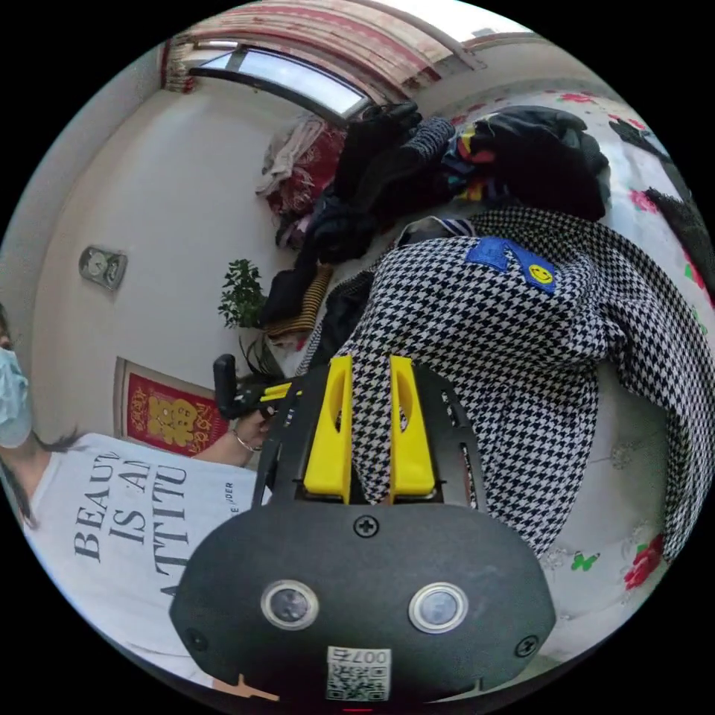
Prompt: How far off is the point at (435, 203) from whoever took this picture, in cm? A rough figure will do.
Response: 64 centimetres

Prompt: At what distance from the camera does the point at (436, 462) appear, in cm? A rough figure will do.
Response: 7 centimetres

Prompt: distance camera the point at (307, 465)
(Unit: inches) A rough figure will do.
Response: 3 inches

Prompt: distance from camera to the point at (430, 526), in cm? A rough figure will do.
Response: 4 centimetres

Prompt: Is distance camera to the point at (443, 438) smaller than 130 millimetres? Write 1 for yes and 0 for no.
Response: 1

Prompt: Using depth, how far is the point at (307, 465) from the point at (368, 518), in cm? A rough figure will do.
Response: 3 centimetres

